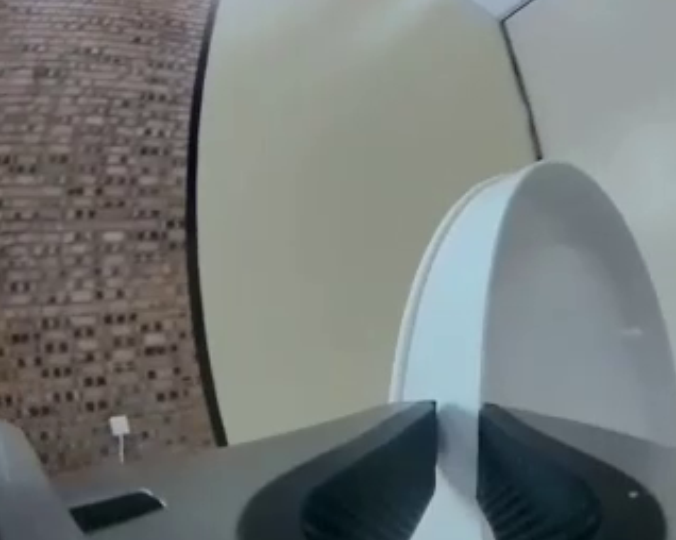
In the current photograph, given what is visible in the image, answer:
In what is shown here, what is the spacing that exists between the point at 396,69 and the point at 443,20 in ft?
0.984

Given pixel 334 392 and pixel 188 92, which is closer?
pixel 334 392

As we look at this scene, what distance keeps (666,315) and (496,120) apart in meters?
0.671

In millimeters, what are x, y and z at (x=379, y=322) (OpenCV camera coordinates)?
(62, 82, 507)

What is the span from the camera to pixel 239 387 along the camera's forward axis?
1.364 feet

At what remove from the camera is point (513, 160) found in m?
0.717

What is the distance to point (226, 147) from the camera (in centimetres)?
44.4

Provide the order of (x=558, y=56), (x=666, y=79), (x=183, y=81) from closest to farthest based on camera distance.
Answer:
(x=666, y=79) → (x=558, y=56) → (x=183, y=81)

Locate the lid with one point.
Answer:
[564,324]

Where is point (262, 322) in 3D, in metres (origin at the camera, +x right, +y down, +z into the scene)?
(-0.099, 0.067, 0.439)

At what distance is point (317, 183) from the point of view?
0.494 meters

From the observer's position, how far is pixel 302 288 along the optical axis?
467 mm

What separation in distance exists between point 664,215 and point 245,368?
2.883 ft

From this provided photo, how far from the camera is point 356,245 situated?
508 mm

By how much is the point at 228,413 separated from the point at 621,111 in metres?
1.006

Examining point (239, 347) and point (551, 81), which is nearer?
point (239, 347)

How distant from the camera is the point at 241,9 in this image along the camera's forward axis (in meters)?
0.465

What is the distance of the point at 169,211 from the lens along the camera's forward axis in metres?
1.757
